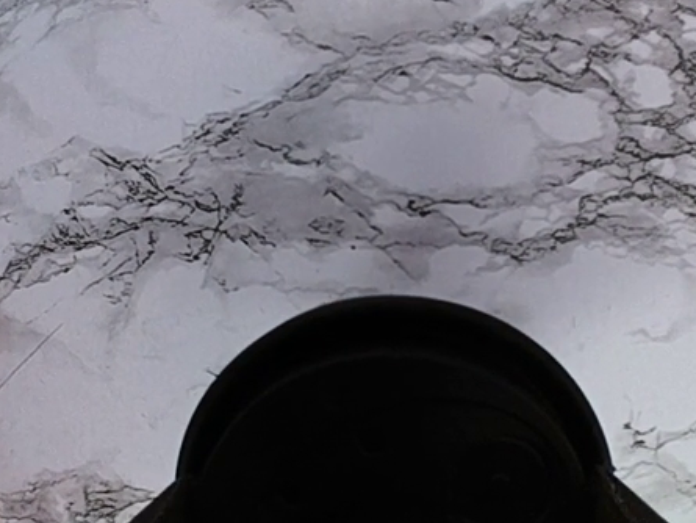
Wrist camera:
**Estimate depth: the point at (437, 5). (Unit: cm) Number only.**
21.4

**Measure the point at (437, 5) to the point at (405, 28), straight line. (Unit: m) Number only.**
0.018

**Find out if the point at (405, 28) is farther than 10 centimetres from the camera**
yes

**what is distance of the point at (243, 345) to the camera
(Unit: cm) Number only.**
21.4

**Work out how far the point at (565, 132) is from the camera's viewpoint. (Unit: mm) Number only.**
205

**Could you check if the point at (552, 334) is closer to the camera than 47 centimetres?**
yes

